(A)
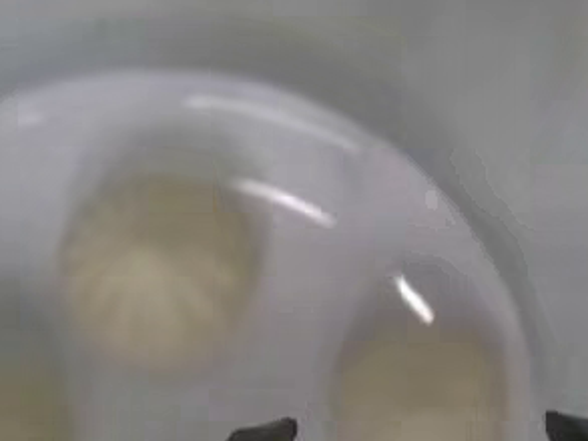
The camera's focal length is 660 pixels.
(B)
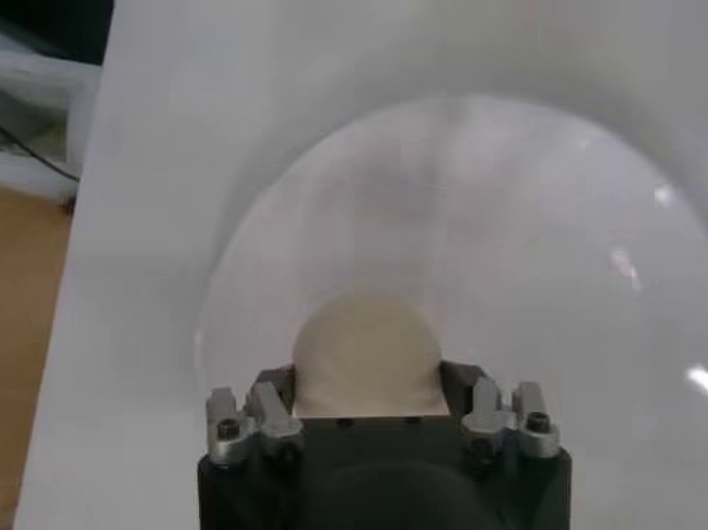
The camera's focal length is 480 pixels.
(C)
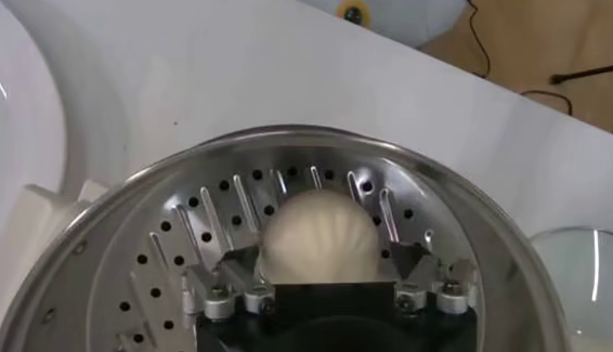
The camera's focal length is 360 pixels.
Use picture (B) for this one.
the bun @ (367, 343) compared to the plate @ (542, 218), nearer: bun
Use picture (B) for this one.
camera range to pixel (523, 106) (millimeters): 271
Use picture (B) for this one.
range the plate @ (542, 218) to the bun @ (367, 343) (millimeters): 136
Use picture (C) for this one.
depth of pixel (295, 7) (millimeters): 364
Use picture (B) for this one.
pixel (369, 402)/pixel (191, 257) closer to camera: pixel (369, 402)
